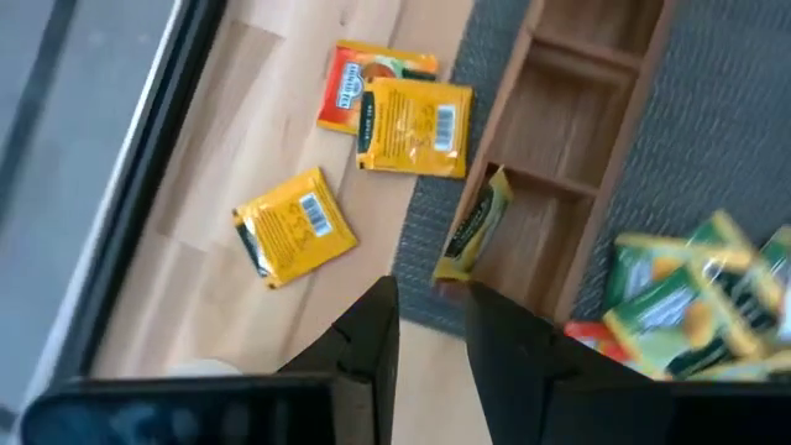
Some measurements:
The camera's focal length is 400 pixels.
Query: Would a rule saying the gripper must be to the right of the yellow sachet at [292, 228], in the camera's view, be satisfied?
Result: Yes
Query: Suppose you trimmed away the right half of the picture. Would most of the wooden tray at [566, 110] remain?
Result: No
Query: Which half of the photo could be discarded by mistake without losing the wooden tray at [566, 110], left or right?
Result: Left
